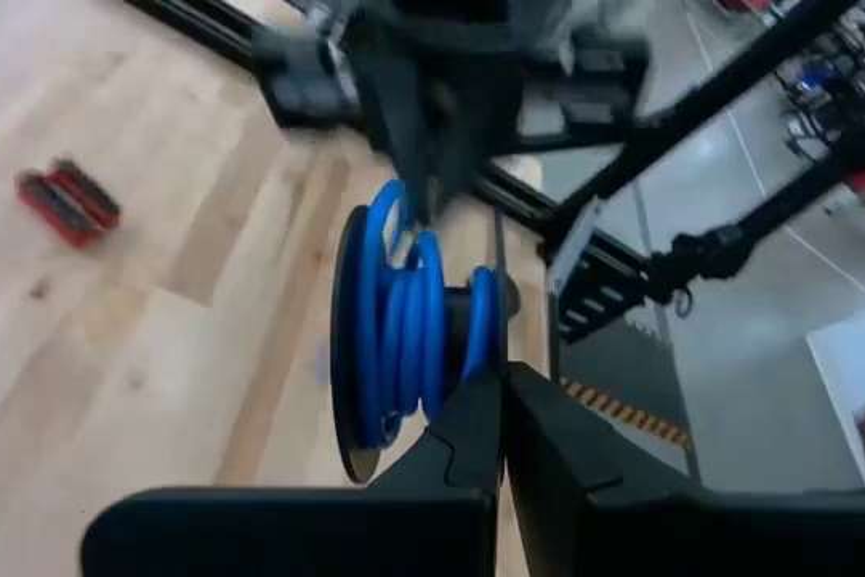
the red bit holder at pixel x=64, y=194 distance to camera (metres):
0.42
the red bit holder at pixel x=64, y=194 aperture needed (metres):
0.05
